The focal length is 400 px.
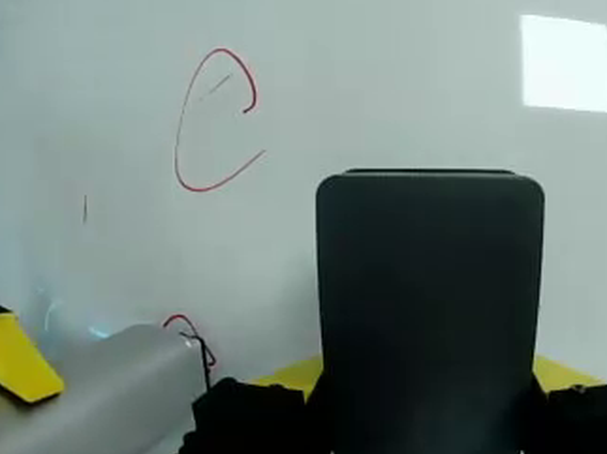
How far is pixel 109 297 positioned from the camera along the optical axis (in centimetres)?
24.1

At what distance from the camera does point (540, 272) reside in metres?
0.078

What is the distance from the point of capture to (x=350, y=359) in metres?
0.091

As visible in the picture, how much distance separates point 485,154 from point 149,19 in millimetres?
227

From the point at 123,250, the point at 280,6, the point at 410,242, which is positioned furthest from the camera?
the point at 123,250

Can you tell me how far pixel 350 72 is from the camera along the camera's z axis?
0.613 ft

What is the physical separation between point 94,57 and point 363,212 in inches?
10.19

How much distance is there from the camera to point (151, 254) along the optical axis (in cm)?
22.7

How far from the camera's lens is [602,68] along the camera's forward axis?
14.7cm

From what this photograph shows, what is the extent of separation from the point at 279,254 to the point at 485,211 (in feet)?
0.440

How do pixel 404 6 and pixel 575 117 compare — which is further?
pixel 404 6

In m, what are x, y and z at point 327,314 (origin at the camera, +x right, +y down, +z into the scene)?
(0.005, 0.020, 0.092)

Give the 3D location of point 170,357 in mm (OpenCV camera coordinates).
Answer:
(-72, 66, 190)

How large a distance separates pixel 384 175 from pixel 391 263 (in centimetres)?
2.0

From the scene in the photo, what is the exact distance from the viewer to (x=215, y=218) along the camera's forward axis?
0.695ft

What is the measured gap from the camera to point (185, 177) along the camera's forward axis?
217 mm

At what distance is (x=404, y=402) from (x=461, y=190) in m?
0.053

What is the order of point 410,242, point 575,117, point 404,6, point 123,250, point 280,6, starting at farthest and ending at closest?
point 123,250
point 280,6
point 404,6
point 575,117
point 410,242

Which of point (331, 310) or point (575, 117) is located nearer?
point (331, 310)

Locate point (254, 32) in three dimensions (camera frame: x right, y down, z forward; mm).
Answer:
(-33, -106, 202)

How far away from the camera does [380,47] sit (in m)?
0.182

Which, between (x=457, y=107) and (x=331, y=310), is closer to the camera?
(x=331, y=310)

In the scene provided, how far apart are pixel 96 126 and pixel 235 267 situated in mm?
142
